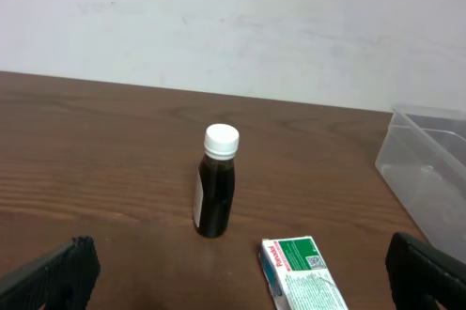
> Compared to the bottle, does the box @ (302, 286) lie to the left or the right in this wrist-camera image?
right
> which direction does the container @ (455, 168) have to move sideways to be centered in the pic?
left
> Consider the container @ (455, 168). Is the white cap @ (221, 140) to its right or its left in the image?
left
> What's the vertical direction in the image for the gripper to retreat from the box @ (302, 286)?
up
